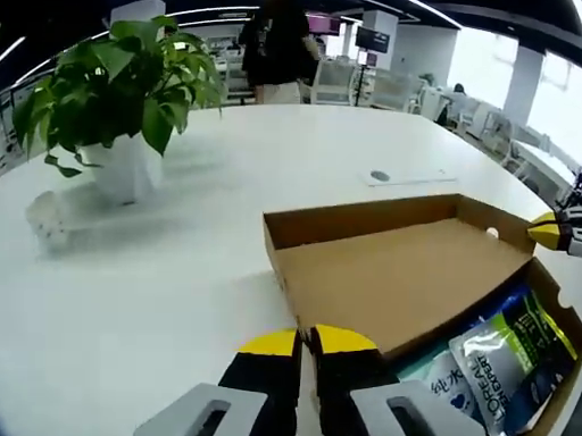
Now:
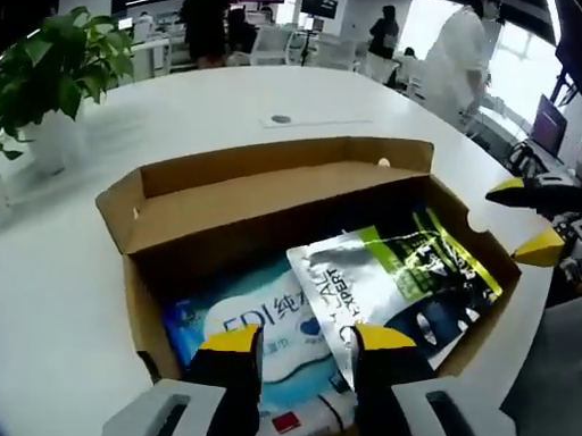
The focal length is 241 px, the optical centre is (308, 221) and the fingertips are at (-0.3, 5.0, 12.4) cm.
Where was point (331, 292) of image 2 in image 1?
[481, 374]
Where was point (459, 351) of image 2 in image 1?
[549, 405]
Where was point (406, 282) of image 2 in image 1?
[524, 358]
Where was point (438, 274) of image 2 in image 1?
[540, 347]
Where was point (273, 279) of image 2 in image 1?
[429, 364]
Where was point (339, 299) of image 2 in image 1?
[486, 379]
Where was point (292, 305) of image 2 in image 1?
[445, 387]
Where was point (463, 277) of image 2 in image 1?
[554, 348]
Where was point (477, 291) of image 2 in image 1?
[563, 358]
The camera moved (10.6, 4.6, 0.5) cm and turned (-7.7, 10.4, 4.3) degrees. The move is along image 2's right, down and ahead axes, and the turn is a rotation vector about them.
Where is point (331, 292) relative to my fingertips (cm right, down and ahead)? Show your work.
Match in image 1: (481, 374)
Lens distortion: too large to triangulate
Estimated depth ≈ 15.8 cm
Right of the camera = (x − centre x) × depth ÷ focal length = (331 − 308) × 15.8 ÷ 241 = 1.5 cm
Down from the camera = (y − centre y) × depth ÷ focal length = (292 − 221) × 15.8 ÷ 241 = 4.7 cm
From the fingertips = (right, down, depth) − fingertips = (1.5, 4.7, 15.8) − (-0.3, 5.0, 12.4) = (1.8, -0.3, 3.4) cm
Between the fingers? no
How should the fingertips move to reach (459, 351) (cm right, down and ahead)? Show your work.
Match in image 1: (549, 405)
Lens distortion: too large to triangulate
Estimated depth ≈ 13.0 cm
Right of the camera ≈ 10.9 cm
Down from the camera ≈ 9.4 cm
From the fingertips = (right, down, depth) − fingertips = (10.9, 9.4, 13.0) − (-0.3, 5.0, 12.4) = (11.2, 4.4, 0.6) cm
Between the fingers? no
